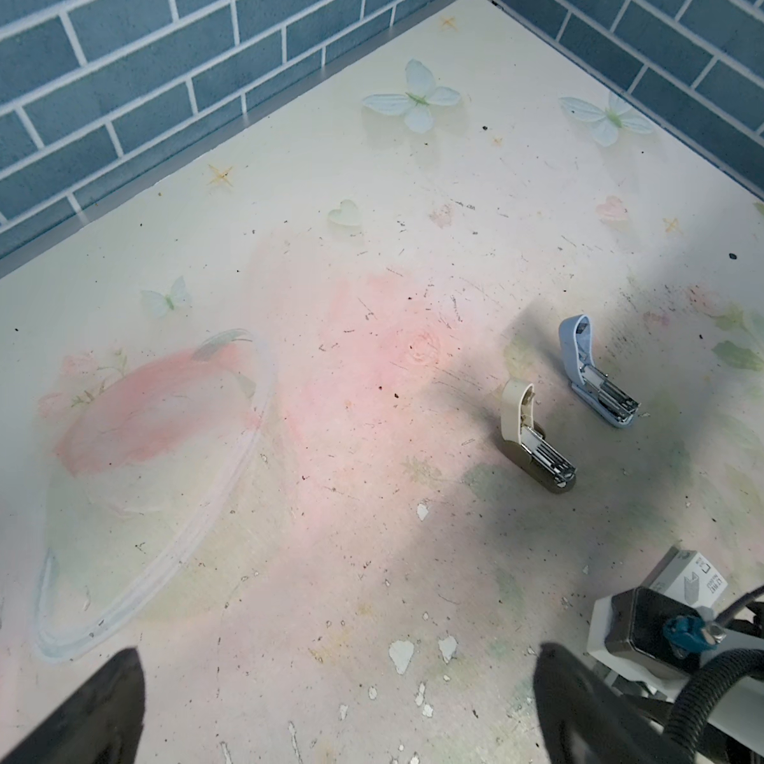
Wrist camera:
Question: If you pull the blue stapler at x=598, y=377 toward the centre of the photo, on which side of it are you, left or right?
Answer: left

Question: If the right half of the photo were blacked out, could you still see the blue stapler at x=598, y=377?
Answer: no

